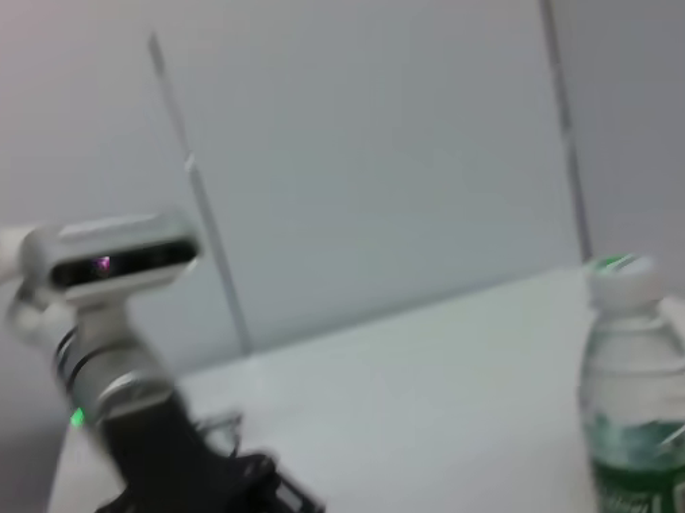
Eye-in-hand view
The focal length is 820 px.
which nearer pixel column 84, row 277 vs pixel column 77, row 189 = pixel column 84, row 277
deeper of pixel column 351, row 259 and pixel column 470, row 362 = pixel column 351, row 259
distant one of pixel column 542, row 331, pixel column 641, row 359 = pixel column 542, row 331
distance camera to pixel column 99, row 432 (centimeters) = 41.2
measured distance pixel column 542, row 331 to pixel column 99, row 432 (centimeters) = 48.4
